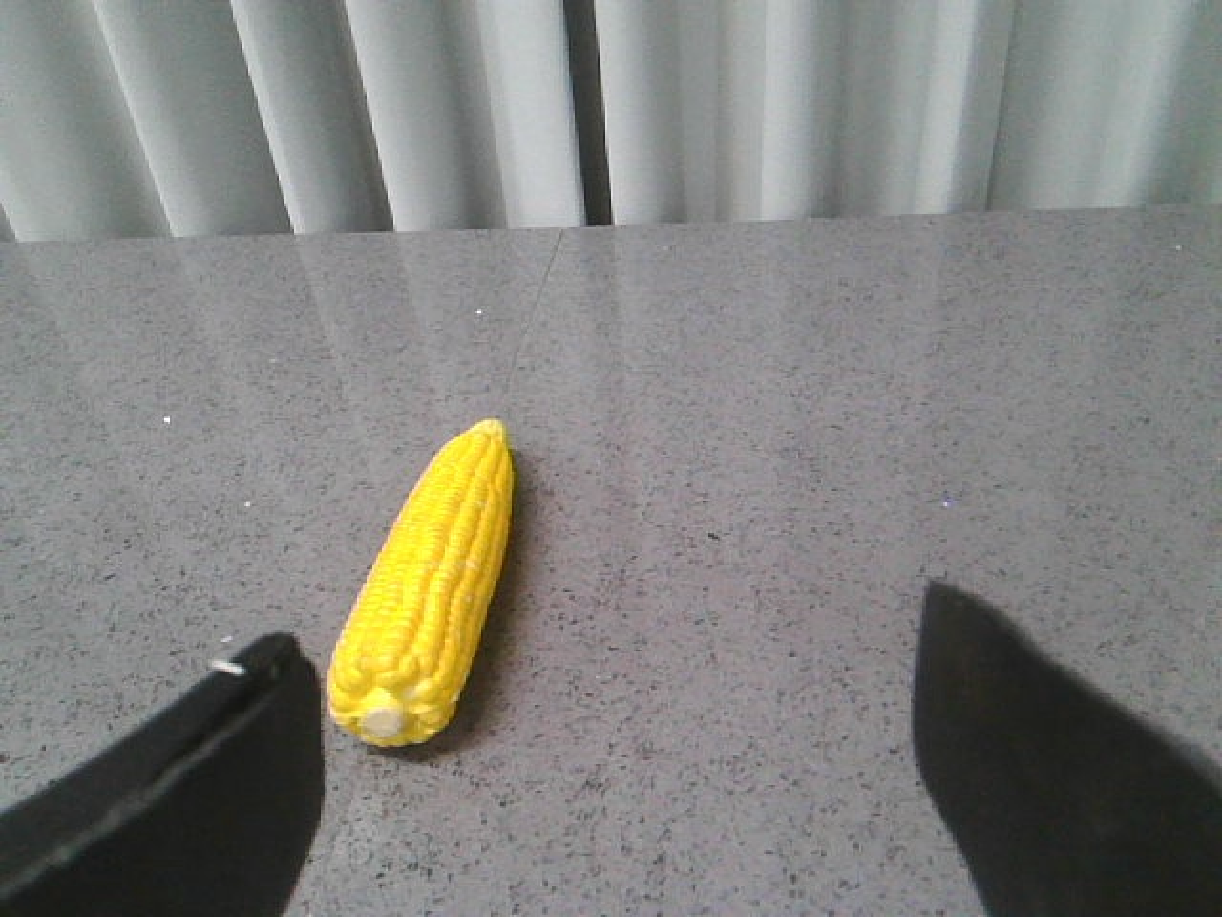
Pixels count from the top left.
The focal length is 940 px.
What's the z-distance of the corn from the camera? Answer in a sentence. The picture puts the corn at a depth of 31.9cm.
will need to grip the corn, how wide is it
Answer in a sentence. In reality, the corn is 4.5cm wide.
